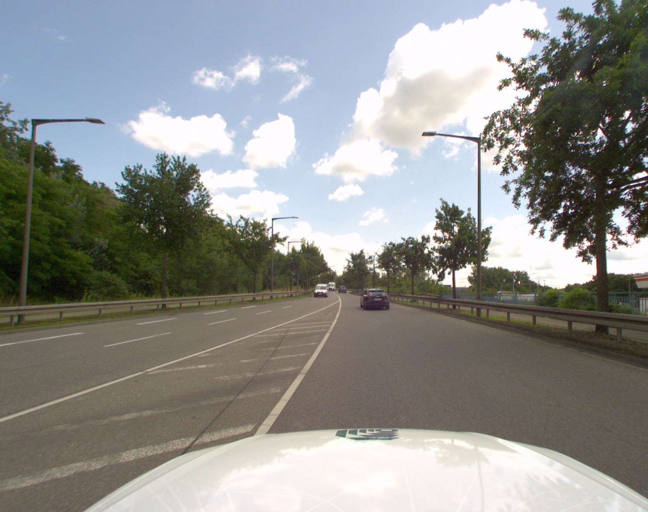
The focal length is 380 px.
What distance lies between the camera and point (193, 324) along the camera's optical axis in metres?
17.1

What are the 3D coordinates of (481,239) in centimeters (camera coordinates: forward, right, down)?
(2138, 921, -95)

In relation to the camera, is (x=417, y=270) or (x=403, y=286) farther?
(x=403, y=286)

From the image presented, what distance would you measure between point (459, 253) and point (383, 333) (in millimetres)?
12751

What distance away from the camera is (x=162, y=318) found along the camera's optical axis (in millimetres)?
21068

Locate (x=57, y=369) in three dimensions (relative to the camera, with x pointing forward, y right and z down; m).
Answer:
(8.02, -5.25, 2.26)

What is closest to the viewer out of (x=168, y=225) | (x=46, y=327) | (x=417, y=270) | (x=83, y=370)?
(x=83, y=370)

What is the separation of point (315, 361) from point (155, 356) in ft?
12.9

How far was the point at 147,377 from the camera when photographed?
23.0 feet

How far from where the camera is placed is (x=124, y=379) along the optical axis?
690cm

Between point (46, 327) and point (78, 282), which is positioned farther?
point (78, 282)

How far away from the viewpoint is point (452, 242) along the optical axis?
71.6 feet

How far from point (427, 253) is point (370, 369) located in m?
28.6

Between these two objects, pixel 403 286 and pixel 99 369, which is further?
pixel 403 286

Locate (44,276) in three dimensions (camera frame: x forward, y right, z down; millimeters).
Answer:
(26124, -17519, 1370)

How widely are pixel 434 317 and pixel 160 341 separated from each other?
12.7 meters

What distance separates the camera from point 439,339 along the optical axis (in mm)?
10713

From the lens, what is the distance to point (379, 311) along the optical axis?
23.9 meters

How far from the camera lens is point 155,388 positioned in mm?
6120

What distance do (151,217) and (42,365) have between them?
1625cm

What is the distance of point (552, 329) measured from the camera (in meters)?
11.2

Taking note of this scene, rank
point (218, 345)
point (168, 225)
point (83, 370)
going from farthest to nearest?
point (168, 225), point (218, 345), point (83, 370)

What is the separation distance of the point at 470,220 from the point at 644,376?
1685 cm
